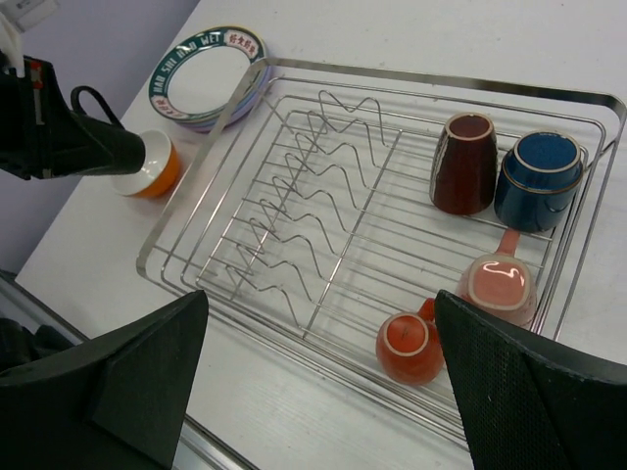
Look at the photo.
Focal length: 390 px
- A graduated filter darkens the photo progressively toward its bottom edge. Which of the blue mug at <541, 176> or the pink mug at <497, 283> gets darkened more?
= the pink mug
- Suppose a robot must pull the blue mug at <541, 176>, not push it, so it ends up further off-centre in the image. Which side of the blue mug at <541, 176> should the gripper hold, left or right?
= right
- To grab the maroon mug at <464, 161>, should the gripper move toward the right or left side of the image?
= right
